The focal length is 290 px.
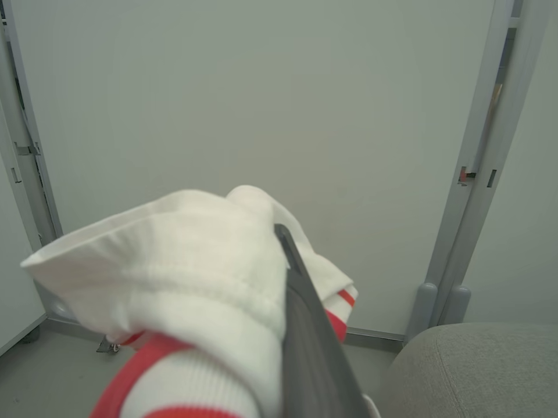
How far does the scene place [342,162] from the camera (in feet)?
1.996

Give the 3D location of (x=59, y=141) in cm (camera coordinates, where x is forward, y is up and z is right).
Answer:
(69.1, 17.6, -56.3)

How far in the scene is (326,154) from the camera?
60.8 cm

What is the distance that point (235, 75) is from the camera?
0.580 m

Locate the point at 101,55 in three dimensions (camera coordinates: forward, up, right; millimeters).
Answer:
(605, 336, -386)

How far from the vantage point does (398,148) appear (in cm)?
58.4

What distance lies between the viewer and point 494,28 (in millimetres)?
503

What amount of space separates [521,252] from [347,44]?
549 millimetres

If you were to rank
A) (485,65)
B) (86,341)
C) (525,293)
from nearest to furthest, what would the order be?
(485,65) < (525,293) < (86,341)

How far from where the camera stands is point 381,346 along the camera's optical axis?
2.471ft

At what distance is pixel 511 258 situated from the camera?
24.11 inches

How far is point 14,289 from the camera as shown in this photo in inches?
24.26

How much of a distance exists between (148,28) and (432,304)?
85.3 centimetres

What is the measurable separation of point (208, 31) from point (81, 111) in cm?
36.7

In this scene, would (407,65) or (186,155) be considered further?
(186,155)

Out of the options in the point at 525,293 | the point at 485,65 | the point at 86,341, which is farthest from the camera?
the point at 86,341

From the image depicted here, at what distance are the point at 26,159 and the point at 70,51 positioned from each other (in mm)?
290

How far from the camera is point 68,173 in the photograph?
0.719 m

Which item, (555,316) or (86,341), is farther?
(86,341)

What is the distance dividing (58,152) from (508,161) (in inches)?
40.13

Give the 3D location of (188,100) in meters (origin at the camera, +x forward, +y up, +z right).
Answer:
(0.611, 0.232, -0.195)

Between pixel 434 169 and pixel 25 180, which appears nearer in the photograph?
pixel 434 169

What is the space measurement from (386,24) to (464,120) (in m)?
0.223
